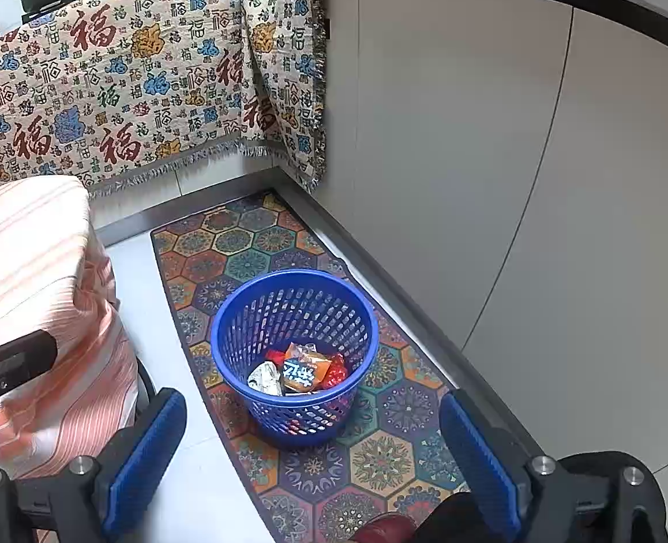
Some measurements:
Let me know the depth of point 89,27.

56.5 centimetres

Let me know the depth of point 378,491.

56.5 centimetres

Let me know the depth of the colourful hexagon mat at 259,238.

104.4 centimetres

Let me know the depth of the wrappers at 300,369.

64.7 centimetres

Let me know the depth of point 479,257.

59.0 centimetres

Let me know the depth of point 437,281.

71.1 centimetres

